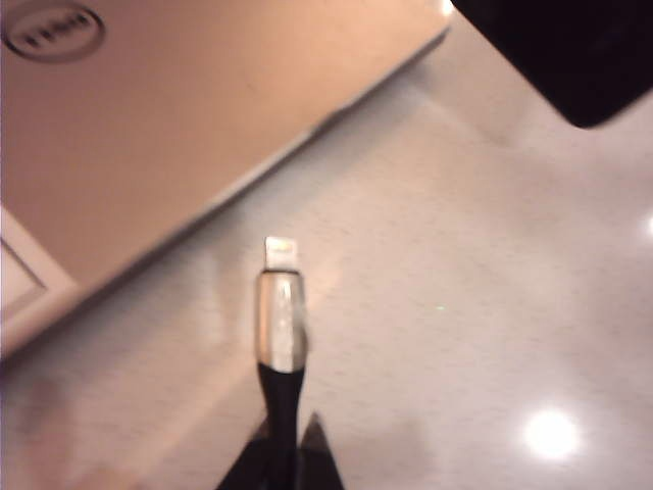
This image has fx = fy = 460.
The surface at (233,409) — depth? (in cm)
16.1 centimeters.
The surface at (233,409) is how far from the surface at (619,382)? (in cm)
15.6 centimeters.
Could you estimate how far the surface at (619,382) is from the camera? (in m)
0.192 meters.
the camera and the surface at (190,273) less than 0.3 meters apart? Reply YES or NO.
YES.
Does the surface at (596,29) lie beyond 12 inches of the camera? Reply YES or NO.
NO.
